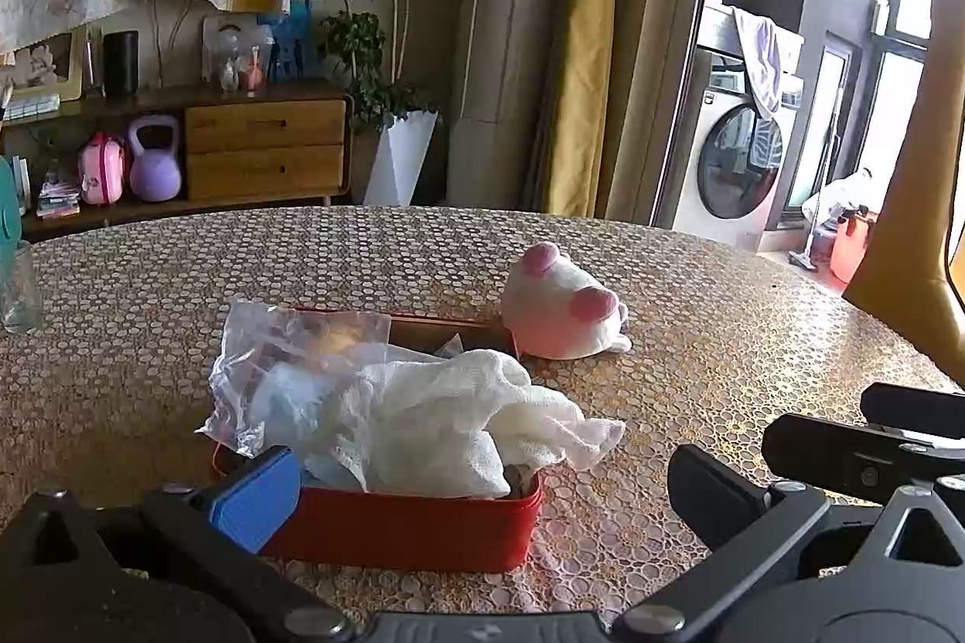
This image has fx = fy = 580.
The plush at pixel (x=557, y=311) appears at a camera distance of 47.9 centimeters.
Measured across, the plush at pixel (x=557, y=311) comes to 10.6 centimeters.
